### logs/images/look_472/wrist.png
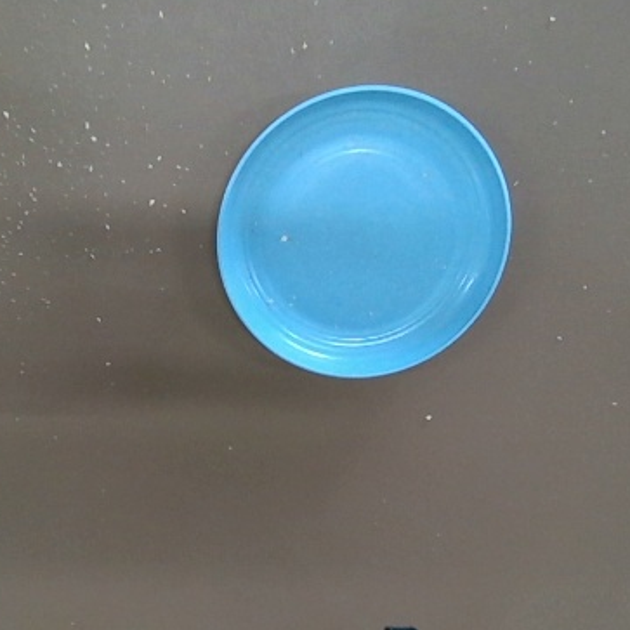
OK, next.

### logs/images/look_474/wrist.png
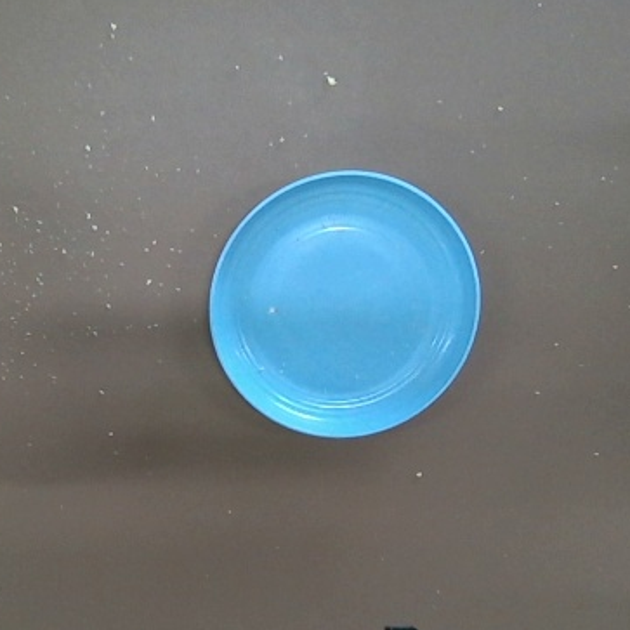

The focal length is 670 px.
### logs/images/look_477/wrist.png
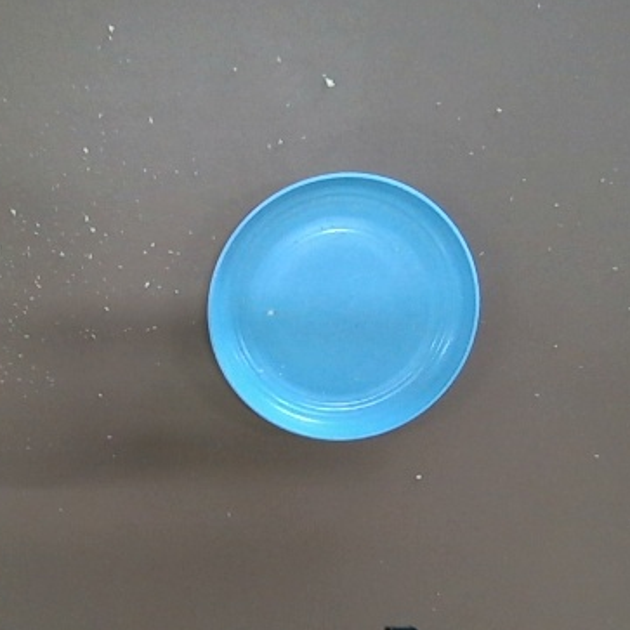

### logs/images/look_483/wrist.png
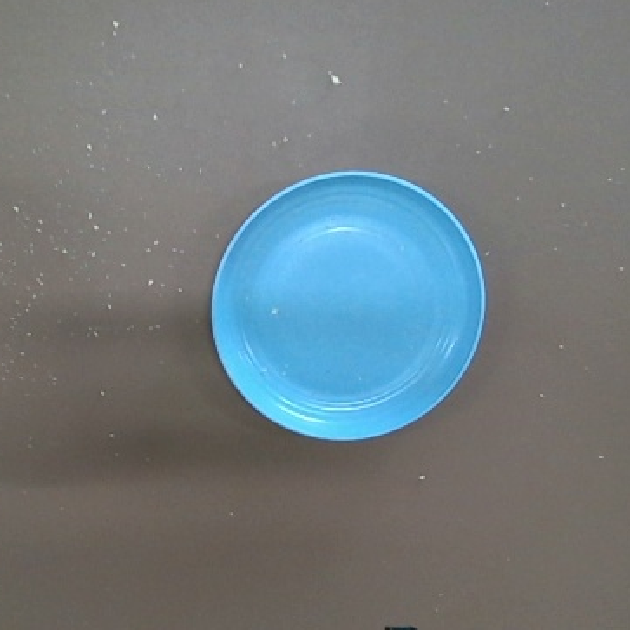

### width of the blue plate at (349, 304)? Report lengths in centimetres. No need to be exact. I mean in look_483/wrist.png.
20

